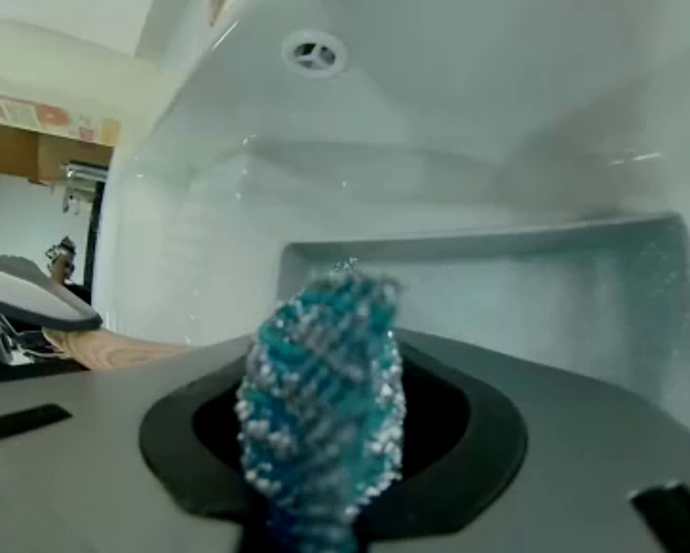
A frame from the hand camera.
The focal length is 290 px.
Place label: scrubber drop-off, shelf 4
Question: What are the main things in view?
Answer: A white basin, a drain cover, a fuzzy teal scrubber and a grey gripper

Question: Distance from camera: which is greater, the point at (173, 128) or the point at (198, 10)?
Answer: point at (173, 128)

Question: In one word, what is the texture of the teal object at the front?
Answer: Fuzzy

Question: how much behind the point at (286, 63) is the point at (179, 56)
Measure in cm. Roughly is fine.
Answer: 4

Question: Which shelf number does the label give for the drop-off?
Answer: Shelf 4

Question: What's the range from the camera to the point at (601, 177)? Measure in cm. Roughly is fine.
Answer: 11

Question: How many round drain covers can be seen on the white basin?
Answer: One

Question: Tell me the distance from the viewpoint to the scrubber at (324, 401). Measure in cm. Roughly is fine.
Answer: 7

